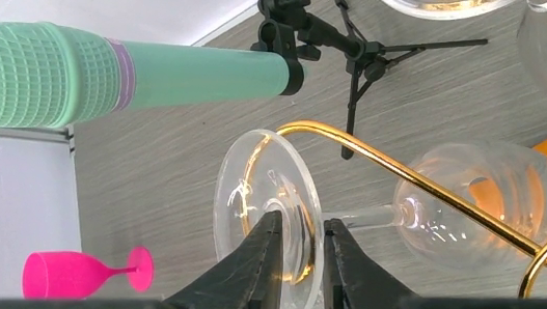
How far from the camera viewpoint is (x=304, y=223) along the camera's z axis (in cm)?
14.6

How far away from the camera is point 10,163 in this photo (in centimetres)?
93.6

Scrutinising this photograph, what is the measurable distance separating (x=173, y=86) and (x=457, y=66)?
313 millimetres

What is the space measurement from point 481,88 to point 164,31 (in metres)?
0.470

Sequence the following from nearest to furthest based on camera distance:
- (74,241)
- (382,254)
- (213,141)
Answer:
(382,254) < (213,141) < (74,241)

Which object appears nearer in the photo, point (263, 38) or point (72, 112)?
point (72, 112)

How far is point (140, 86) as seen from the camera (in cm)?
22.8

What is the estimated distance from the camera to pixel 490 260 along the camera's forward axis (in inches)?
15.91

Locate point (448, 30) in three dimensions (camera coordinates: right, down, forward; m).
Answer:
(0.181, -0.128, 0.452)

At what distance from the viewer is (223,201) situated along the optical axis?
0.174 meters

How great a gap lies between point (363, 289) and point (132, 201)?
0.764 metres

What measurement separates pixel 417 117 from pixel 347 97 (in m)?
0.093

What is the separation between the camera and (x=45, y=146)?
3.270 feet

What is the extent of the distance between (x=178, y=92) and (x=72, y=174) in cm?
79.6

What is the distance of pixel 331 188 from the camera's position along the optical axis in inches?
20.86

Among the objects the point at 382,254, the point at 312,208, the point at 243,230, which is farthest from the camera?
the point at 382,254

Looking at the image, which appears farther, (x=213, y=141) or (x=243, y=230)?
(x=213, y=141)

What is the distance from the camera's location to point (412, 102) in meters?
0.471

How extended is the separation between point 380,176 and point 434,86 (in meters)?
0.112

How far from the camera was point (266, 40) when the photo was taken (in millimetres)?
339

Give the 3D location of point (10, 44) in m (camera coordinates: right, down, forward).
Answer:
(-0.100, -0.042, 0.181)

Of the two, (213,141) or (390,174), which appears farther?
(213,141)

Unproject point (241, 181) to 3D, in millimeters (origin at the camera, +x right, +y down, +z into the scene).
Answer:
(-11, 10, 168)
